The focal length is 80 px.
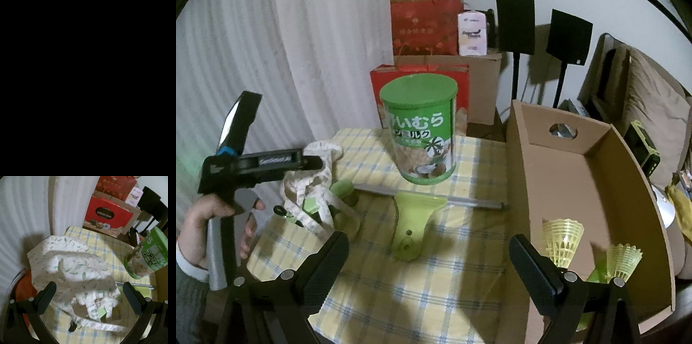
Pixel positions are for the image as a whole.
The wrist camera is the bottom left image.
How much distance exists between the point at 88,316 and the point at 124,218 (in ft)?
1.714

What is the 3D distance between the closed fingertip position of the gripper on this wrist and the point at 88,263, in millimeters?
28

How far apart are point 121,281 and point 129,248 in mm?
141

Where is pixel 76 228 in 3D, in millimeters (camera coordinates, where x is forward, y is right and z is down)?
(266, -29, -113)

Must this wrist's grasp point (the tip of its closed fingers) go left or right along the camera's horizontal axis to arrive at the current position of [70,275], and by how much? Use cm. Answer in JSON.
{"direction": "left", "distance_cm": 3.0}

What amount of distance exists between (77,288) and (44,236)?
212mm

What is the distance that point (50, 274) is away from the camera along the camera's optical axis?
140 mm

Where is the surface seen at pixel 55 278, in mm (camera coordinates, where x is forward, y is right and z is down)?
(133, -51, 33)

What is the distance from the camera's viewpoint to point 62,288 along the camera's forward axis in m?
0.118

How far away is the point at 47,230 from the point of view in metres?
0.228

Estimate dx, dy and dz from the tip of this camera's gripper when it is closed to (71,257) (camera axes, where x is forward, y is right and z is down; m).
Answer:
(0.006, -0.030, -0.038)

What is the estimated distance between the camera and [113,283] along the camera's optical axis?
12.0cm

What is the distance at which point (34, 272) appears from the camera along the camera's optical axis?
0.521ft

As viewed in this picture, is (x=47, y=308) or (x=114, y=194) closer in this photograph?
(x=47, y=308)

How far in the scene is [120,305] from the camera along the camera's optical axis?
16.4 centimetres

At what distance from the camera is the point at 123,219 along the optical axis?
1.358ft

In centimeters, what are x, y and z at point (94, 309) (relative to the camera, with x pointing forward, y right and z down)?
(10.9, 1.6, 7.9)

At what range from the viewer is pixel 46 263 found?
0.151m

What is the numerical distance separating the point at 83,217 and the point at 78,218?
1.37 inches

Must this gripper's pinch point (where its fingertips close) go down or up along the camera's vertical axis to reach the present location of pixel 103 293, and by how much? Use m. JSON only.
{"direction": "down", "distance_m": 0.020}

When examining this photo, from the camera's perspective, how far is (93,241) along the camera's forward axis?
24.8 centimetres

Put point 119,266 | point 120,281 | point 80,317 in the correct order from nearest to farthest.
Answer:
point 80,317
point 120,281
point 119,266

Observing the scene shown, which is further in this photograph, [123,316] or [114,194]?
[114,194]

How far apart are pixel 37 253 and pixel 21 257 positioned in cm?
12.6

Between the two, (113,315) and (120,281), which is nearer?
(113,315)

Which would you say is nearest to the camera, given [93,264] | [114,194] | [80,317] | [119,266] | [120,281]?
[80,317]

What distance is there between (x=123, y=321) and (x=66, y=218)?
0.320m
